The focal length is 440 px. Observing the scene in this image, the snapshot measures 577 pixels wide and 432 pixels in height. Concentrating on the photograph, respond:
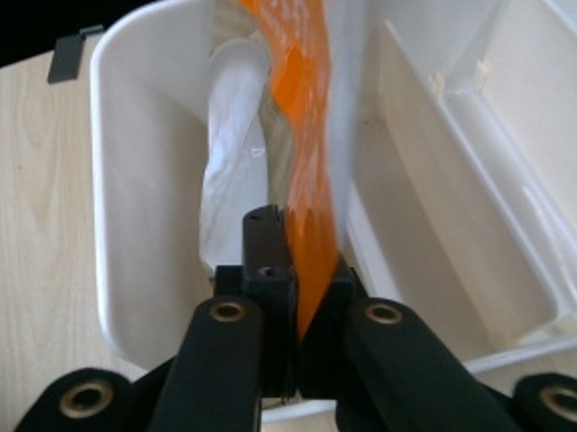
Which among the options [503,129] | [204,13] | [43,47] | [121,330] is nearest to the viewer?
[121,330]

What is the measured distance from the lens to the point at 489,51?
0.219 m

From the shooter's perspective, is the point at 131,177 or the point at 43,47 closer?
the point at 131,177

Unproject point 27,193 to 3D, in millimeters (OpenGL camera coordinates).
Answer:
(-154, 13, -240)

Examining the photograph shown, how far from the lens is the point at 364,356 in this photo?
0.216 ft

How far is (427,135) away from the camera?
187 millimetres

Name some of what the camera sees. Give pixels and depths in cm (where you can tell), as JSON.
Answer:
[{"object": "white divider", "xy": [457, 179], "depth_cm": 17.5}, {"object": "packet", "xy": [304, 89]}]

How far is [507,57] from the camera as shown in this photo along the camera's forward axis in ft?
0.683

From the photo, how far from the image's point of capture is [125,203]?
0.439ft

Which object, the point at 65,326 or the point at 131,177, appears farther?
the point at 65,326

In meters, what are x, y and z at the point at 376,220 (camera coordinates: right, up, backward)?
(0.040, -0.002, -0.208)

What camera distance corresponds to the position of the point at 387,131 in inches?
9.01

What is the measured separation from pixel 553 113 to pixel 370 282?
0.331 ft

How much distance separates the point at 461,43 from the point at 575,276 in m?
0.113

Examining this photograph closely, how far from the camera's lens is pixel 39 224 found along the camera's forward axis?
22.9cm

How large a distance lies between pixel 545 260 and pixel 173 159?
162 millimetres

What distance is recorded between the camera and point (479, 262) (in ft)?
0.579

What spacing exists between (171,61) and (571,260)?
0.183m
